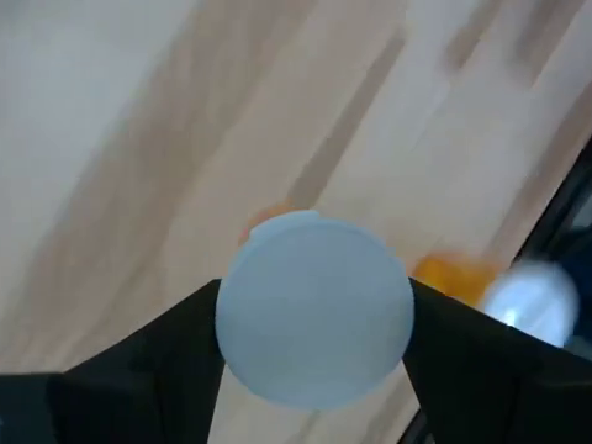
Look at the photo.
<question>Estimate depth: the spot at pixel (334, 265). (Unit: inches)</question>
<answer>Its depth is about 3.4 inches.</answer>
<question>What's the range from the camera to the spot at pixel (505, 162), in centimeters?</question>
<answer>Maybe 24.5 centimeters.</answer>
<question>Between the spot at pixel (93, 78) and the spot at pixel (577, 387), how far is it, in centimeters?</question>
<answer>approx 20.5 centimeters</answer>
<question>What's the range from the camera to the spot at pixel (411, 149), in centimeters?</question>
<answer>Depth: 22.8 centimeters.</answer>
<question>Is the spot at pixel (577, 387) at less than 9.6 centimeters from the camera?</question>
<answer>Yes</answer>
